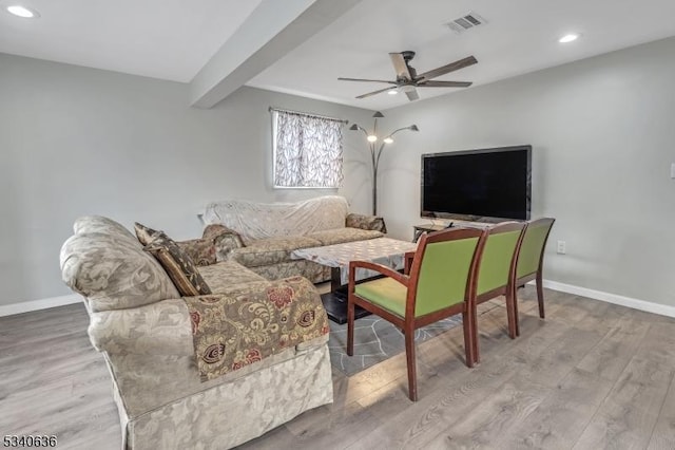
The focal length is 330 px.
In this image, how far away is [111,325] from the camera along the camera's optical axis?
3.73ft

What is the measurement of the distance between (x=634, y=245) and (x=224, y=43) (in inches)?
161

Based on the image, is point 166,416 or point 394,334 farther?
point 394,334

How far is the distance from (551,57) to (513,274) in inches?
90.9

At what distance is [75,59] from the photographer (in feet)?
10.2

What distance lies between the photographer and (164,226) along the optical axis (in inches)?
148

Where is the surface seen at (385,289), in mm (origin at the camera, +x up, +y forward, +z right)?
(-404, 2076, 299)

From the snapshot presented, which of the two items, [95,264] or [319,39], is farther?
[319,39]

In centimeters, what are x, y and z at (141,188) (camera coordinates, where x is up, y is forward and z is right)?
(39, 362, -212)

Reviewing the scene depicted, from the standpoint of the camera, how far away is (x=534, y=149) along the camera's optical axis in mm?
3709

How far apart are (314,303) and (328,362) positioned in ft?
1.14

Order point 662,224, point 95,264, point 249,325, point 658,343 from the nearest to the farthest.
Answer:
point 95,264 < point 249,325 < point 658,343 < point 662,224

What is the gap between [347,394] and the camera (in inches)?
72.6

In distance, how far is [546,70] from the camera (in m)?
3.55

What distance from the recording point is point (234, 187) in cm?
420

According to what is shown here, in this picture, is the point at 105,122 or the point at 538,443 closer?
the point at 538,443

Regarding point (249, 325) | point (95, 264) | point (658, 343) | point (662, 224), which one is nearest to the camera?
point (95, 264)

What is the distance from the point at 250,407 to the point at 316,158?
12.4 feet

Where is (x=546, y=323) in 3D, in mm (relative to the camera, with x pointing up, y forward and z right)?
(-811, 2744, 1722)

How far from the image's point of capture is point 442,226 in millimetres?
4625

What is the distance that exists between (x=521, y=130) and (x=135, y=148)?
4.26m

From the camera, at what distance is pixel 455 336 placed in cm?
253

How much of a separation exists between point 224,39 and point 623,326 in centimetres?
398
